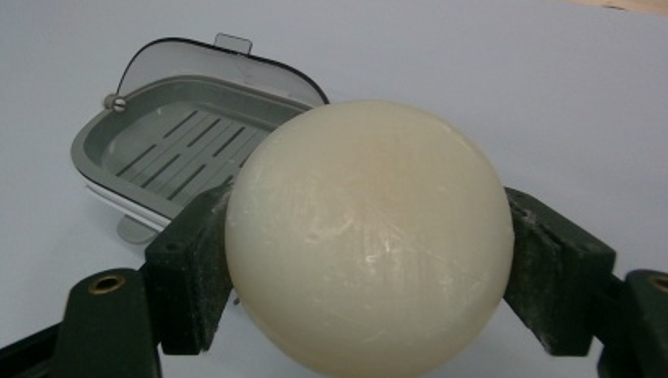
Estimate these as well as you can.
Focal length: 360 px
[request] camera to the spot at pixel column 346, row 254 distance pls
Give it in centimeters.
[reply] 6.9cm, roughly.
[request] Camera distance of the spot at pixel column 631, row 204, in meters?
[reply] About 0.171m.
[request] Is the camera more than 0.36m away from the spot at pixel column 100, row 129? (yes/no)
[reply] no
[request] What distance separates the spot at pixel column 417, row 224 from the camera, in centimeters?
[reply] Its depth is about 7.1cm.
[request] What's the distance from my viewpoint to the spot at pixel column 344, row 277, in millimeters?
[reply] Close to 67mm.
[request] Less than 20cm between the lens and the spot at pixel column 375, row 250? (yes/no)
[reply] yes
